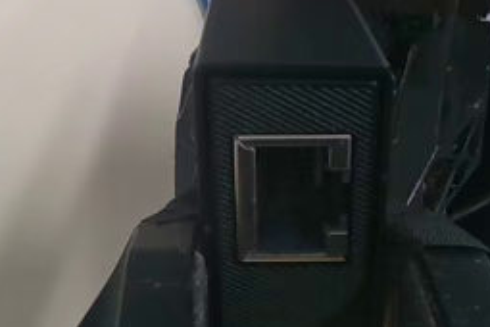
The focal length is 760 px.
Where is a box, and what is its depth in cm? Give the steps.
Location: (291, 229)
Opposite edges: (204, 239), (379, 239)
Apparent span = 379 - 204 = 175 px
Actual span: about 1.9 cm
Distance = focal length * actual span / apparent span = 760 * 1.9 / 175 = 8.3 cm
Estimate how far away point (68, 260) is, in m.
0.295
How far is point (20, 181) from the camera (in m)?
0.316
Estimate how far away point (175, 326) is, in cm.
6.9
